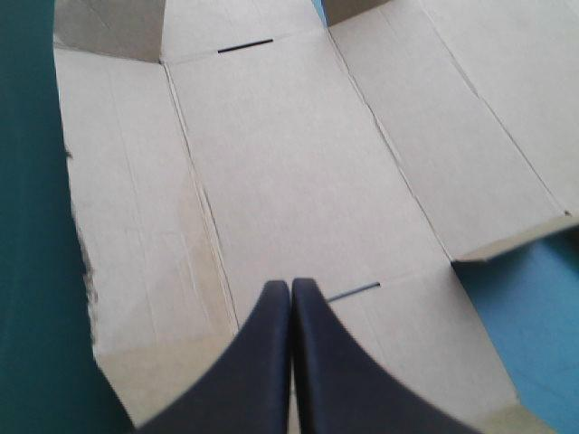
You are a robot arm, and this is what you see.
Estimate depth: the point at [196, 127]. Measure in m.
0.412 m.
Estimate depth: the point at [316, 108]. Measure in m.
0.423 m.
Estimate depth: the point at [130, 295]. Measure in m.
0.314 m.
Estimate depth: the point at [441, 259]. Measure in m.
0.353 m.
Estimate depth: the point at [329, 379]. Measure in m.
0.072 m.
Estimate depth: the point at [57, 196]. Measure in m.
0.375 m.
